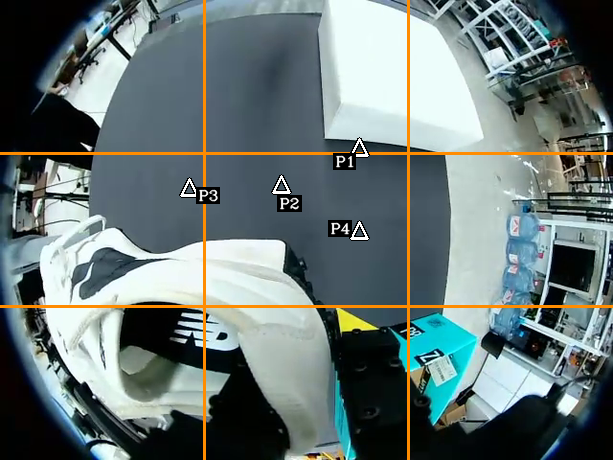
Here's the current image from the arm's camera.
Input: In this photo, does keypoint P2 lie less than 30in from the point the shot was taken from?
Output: yes
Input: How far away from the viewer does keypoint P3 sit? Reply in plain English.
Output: The depth is 12.9in.
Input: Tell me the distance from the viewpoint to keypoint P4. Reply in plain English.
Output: Around 15.3in.
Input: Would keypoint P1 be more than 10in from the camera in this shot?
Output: yes
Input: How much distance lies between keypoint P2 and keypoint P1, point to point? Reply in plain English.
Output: Roughly 6.7in.
